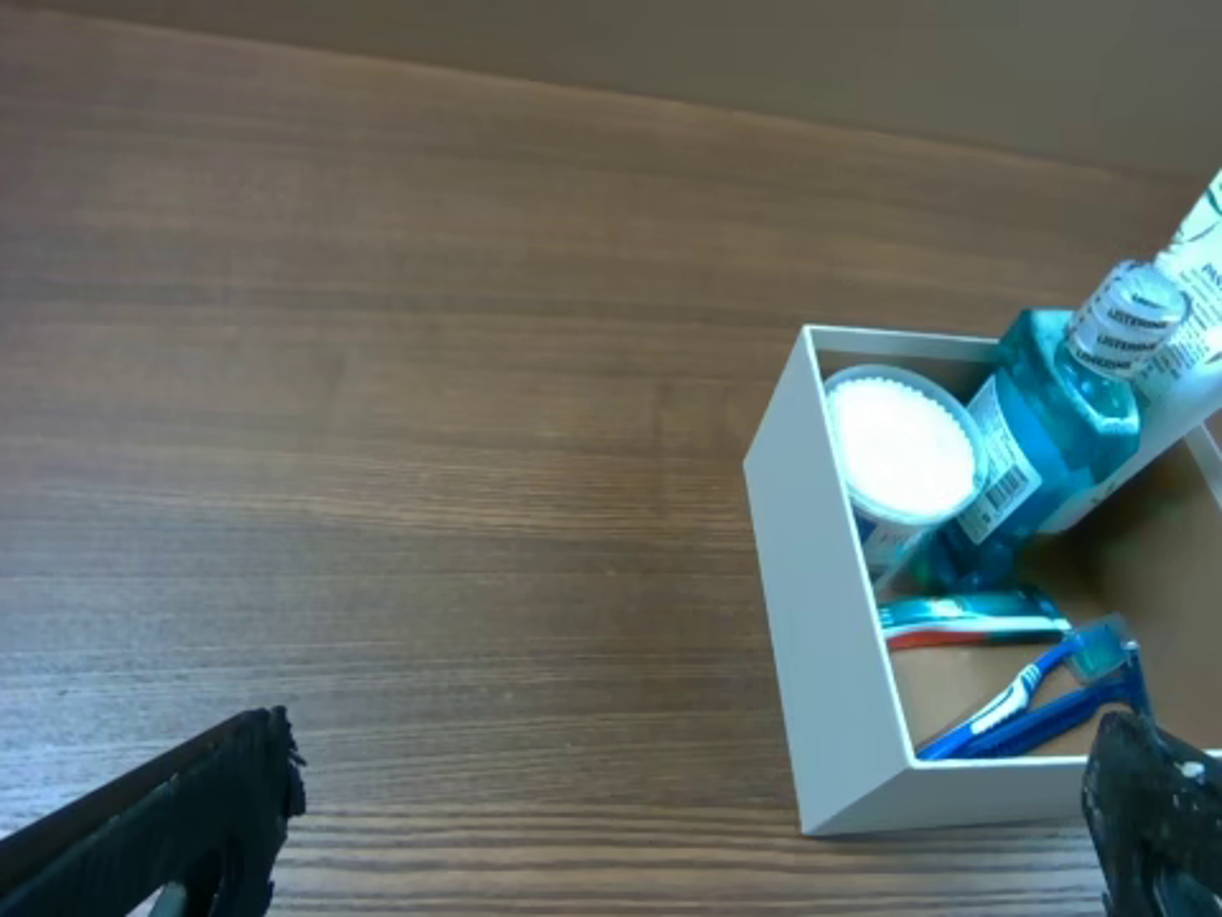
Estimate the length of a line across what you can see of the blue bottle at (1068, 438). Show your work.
Actual size ~ 6.9 cm
Edges: (972, 403), (1125, 459)
Size in the image = sqrt((1125 - 972)**2 + (459 - 403)**2) = 163 px
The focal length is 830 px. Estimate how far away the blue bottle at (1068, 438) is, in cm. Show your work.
Depth = focal length * actual size / size in the image = 830 * 6.9 / 163 = 35.1 cm
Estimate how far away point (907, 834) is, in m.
0.336
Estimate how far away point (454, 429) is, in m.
0.406
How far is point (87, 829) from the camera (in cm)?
6.6
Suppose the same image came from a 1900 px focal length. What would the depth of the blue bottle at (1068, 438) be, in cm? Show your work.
Depth = focal length * actual size / size in the image = 1900 * 6.9 / 163 = 80.4 cm
